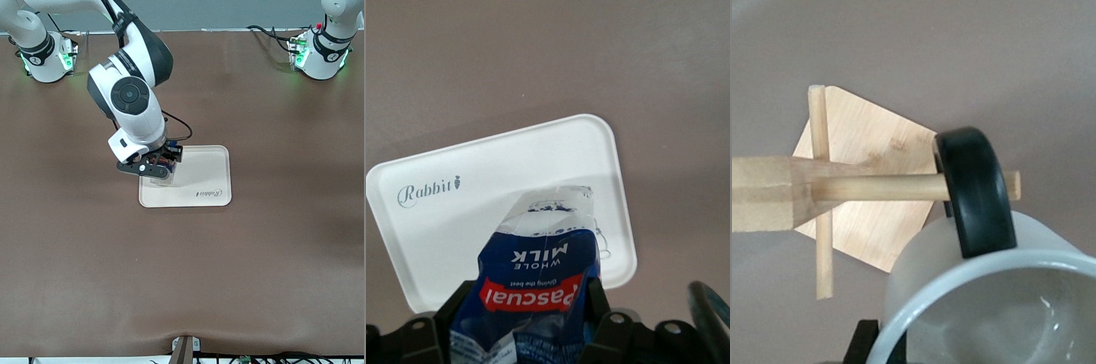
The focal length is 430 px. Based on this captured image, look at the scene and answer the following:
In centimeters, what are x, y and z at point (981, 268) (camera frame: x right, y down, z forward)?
(1.8, 2.3, 11.6)

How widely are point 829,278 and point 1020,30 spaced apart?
1.180 feet

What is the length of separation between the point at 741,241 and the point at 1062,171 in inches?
14.50

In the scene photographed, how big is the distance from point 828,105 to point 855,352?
0.372m

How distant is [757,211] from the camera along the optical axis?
0.147 metres

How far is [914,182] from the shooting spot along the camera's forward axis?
0.162 metres

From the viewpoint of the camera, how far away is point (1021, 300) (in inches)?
7.42

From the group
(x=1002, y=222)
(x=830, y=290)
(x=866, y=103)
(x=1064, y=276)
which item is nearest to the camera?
(x=1002, y=222)

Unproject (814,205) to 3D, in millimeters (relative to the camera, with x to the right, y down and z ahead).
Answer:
(-40, 9, 171)

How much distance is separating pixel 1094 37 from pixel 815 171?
1.373 feet

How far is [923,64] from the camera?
48.1 cm

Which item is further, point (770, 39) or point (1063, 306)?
point (770, 39)

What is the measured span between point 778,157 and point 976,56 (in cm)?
37.5

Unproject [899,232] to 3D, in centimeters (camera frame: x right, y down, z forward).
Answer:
(-1.7, 5.6, 47.6)

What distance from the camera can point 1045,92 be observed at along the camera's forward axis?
48.3 centimetres

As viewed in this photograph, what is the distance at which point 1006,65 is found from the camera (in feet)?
1.580

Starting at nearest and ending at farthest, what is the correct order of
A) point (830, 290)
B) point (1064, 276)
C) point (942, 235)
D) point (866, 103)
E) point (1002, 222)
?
point (1002, 222)
point (942, 235)
point (1064, 276)
point (830, 290)
point (866, 103)

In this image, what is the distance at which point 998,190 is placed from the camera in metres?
0.120

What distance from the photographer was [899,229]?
18.75 inches

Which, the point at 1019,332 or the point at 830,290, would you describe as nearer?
the point at 1019,332

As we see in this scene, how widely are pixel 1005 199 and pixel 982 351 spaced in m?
0.100

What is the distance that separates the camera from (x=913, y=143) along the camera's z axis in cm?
47.4

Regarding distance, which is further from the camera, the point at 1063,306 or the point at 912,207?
the point at 912,207
